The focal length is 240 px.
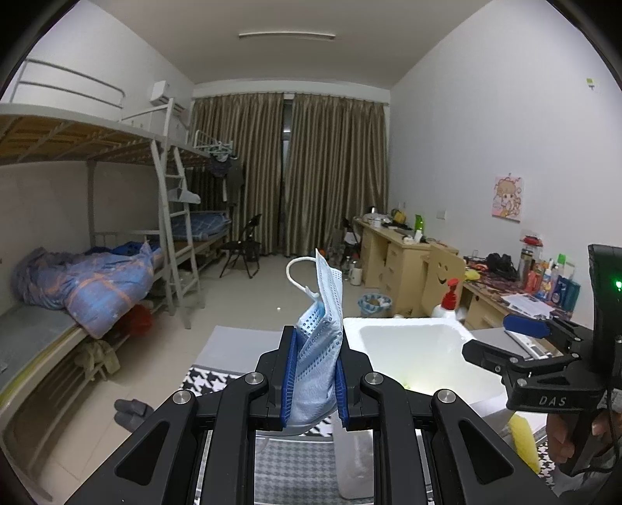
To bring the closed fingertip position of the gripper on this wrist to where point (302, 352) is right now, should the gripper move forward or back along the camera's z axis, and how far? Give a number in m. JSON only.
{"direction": "back", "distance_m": 0.035}

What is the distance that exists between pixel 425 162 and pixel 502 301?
214.3 centimetres

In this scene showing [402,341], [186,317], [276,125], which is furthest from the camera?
[276,125]

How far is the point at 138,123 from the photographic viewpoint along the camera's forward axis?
6.203 ft

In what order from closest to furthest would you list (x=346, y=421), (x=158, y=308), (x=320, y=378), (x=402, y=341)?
(x=346, y=421)
(x=320, y=378)
(x=402, y=341)
(x=158, y=308)

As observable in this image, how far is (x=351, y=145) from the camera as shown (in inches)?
133.01

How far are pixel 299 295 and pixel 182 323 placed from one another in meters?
1.22

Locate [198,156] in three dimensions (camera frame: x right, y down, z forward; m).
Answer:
(-1.272, -1.272, 2.227)

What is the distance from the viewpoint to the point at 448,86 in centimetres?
159.2

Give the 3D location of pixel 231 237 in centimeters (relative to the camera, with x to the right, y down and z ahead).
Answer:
(-132.8, -54.4, 371.5)

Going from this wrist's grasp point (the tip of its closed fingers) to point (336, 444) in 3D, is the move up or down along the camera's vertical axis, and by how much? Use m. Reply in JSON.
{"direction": "down", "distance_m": 0.191}

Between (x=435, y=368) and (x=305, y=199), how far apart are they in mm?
3546

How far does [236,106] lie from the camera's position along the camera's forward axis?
306.2 cm

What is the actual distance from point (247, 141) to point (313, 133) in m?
1.04

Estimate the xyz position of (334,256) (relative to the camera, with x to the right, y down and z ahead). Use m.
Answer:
(0.313, -0.203, 3.575)

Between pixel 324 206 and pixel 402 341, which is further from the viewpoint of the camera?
pixel 324 206

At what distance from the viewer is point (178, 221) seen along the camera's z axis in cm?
285.3

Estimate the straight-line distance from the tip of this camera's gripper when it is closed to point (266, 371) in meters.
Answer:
0.05

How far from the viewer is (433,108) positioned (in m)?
1.97

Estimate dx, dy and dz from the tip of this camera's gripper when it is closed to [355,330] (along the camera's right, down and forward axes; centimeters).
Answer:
(4.9, 3.5, 13.7)

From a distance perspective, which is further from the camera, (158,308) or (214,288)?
(214,288)

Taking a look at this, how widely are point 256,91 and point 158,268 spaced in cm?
322.8

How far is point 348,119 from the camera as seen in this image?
10.609 feet

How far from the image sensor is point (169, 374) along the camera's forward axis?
1.18 m

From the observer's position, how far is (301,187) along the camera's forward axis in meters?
3.56

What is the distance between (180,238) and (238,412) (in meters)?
3.03
